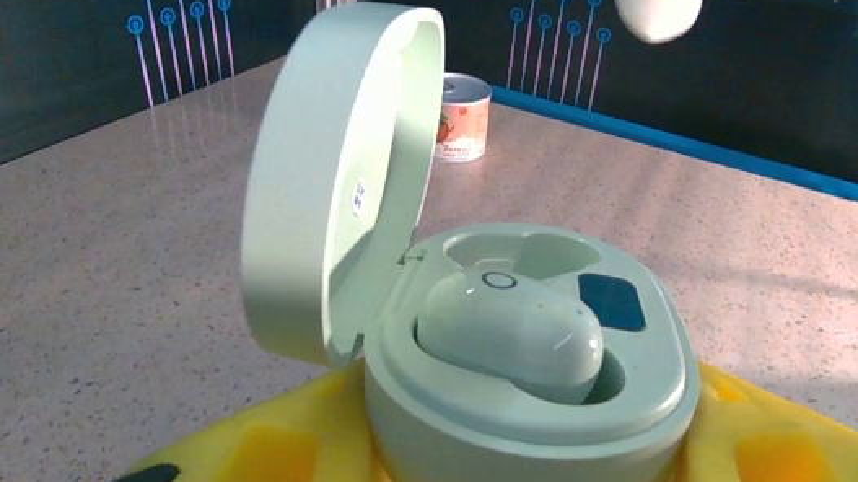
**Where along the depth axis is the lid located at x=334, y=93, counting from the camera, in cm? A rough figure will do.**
Estimated at 6 centimeters.

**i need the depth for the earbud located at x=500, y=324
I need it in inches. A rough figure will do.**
Around 3 inches.

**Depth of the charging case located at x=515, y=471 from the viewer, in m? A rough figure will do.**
0.06 meters.

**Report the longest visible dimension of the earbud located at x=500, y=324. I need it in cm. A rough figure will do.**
2 centimeters, roughly.

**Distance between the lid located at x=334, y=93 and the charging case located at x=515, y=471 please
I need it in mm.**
Estimated: 40 millimeters.

